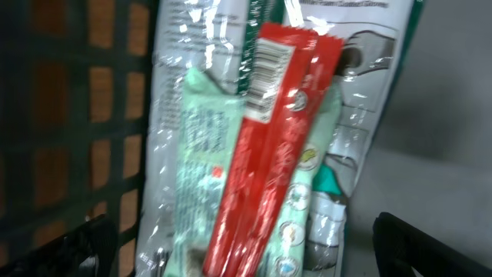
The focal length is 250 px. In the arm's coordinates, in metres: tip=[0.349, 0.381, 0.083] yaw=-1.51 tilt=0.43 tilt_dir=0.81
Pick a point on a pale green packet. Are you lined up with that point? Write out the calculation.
Pale green packet: at (284, 253)
Where the gripper would land: (257, 207)
Offset right in the picture ≈ 0.012 m
Offset up in the picture ≈ -0.026 m
Picture right, in the arm's axes = (cos(yaw), sin(yaw)) = (cos(-1.51), sin(-1.51)) = (0.061, -0.998)
Picture up, in the arm's axes = (-sin(yaw), cos(yaw)) = (0.998, 0.061)
Move = offset right × picture right + offset up × picture up = 0.012 × (0.061, -0.998) + (-0.026) × (0.998, 0.061) = (-0.025, -0.014) m
Goal = tip + move = (0.349, 0.381) + (-0.025, -0.014) = (0.324, 0.367) m
Distance to move = √((-0.025)² + (-0.014)²) = 0.029 m
Lined up (within 0.02 m)? 0.029 ≥ 0.02, so no
